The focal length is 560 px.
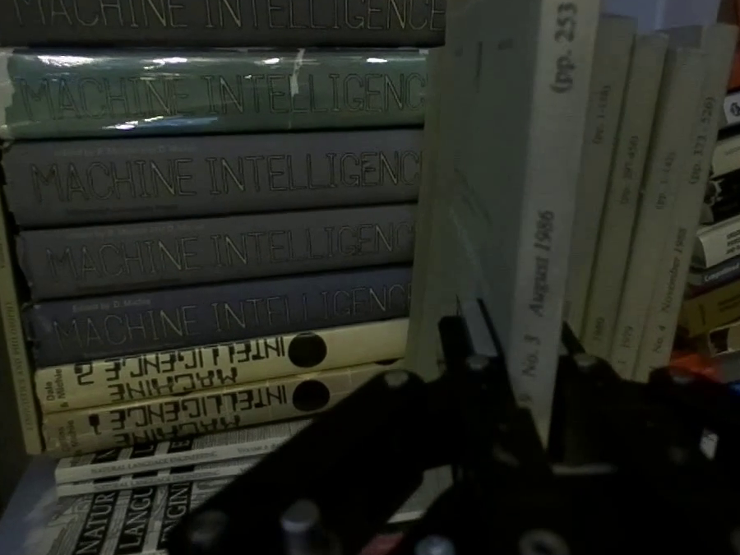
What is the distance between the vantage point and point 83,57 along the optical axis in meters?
0.276

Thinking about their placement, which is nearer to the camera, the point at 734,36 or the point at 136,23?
the point at 734,36

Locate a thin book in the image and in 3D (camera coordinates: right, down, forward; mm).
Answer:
(545, 182), at (34, -18, 106)

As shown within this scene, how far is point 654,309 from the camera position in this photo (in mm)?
179

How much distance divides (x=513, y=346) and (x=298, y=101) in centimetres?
21.8

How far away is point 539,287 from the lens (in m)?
0.115

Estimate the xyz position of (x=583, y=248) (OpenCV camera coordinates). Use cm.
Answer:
(6.6, -0.9, 17.1)

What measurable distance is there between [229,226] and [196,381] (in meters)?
0.097

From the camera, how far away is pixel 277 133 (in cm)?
30.2

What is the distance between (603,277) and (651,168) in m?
0.036

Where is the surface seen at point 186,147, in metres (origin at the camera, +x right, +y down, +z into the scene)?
(-0.095, -0.067, 0.295)

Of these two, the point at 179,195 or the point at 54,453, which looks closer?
the point at 179,195

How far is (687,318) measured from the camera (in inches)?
15.54

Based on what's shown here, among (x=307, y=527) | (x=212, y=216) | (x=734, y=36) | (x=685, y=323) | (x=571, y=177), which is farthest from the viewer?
(x=685, y=323)

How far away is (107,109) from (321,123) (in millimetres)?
105

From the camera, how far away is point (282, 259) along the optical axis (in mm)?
327

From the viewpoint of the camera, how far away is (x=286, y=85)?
0.964ft

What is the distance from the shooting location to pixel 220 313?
0.331m
